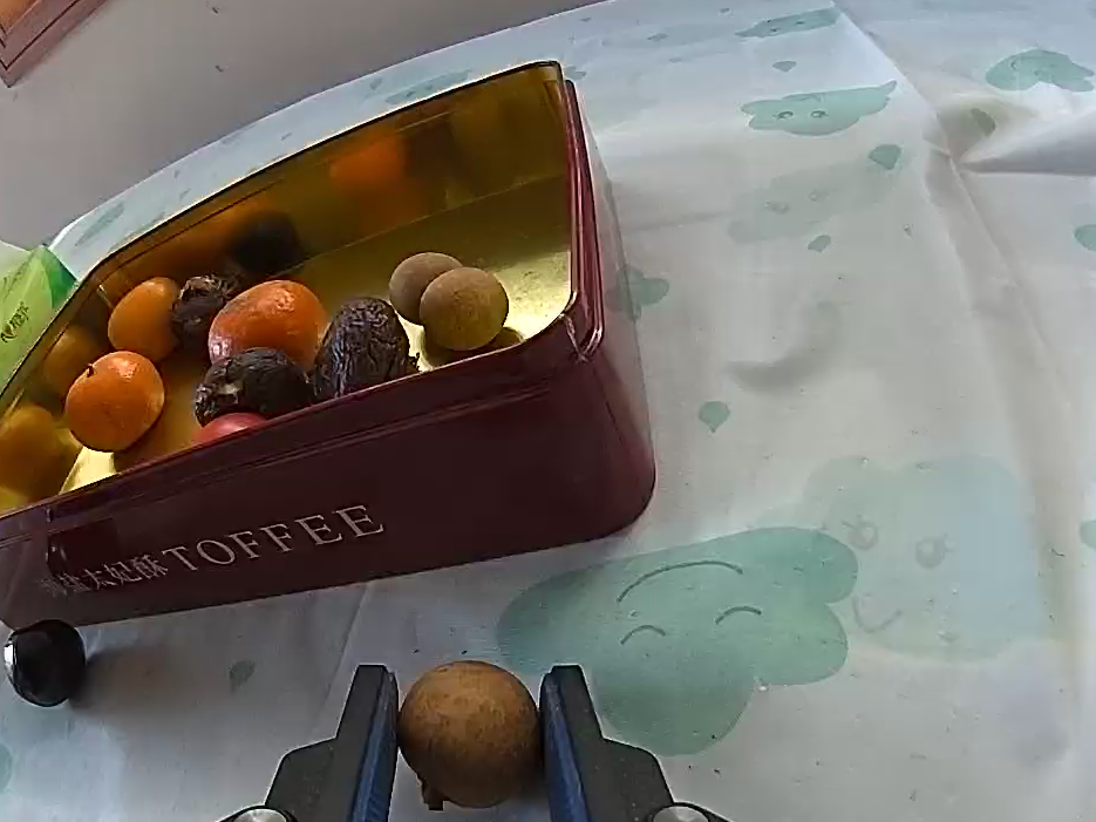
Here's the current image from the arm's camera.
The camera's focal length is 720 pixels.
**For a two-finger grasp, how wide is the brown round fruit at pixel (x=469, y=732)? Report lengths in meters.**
About 0.023 m.

